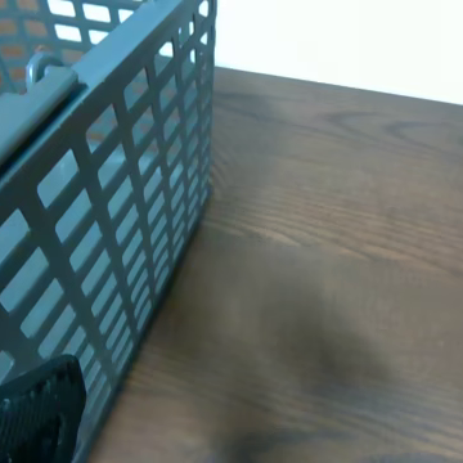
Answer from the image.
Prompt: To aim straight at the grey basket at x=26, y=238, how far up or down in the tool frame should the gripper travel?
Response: 2 millimeters up

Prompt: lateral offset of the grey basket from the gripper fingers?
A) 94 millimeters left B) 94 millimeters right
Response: A) 94 millimeters left

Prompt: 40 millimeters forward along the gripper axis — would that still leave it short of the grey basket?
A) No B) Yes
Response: B) Yes

